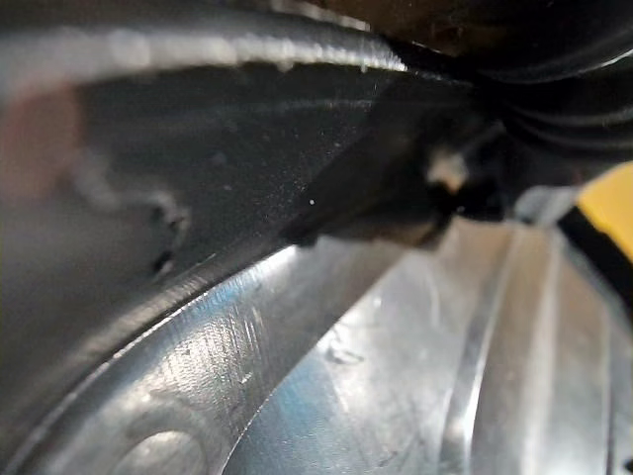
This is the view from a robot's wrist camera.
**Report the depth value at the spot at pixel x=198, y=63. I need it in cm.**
around 3.8 centimetres

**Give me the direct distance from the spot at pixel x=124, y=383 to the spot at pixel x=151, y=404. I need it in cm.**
around 0.7 centimetres

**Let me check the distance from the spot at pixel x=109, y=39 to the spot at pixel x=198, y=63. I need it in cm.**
around 0.9 centimetres

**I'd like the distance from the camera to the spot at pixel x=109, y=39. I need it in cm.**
around 3.2 centimetres

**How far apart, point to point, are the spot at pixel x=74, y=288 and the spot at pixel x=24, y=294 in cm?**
around 0.6 centimetres

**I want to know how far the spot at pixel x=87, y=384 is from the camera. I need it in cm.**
around 6.0 centimetres

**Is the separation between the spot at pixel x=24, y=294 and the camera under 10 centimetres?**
yes

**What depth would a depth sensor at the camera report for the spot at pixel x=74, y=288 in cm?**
around 4.9 centimetres

